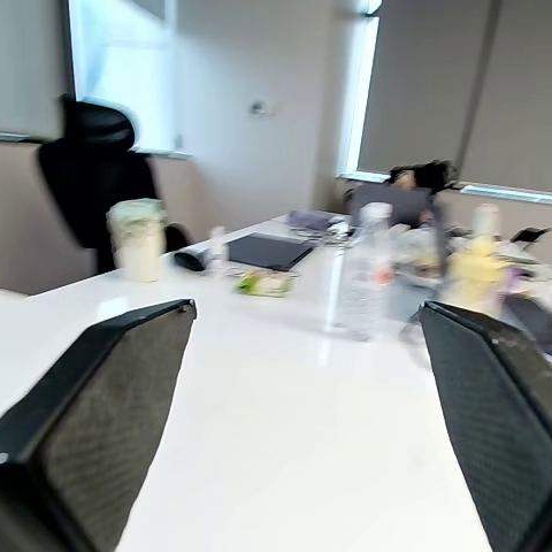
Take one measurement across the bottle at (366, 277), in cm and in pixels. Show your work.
True size ≈ 22.0 cm
Edges: (358, 340), (377, 202)
Size in the image = √((377 - 358)² + (340 - 202)²) = 139 px
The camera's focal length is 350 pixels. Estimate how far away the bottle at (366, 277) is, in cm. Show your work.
Depth = focal length × true size / size in the image = 350 × 22.0 / 139 = 55.4 cm
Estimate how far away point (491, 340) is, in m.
0.07
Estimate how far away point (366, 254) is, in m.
0.52
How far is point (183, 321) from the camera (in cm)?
9.3
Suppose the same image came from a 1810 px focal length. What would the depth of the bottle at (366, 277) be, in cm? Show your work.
Depth = focal length × true size / size in the image = 1810 × 22.0 / 139 = 286.5 cm
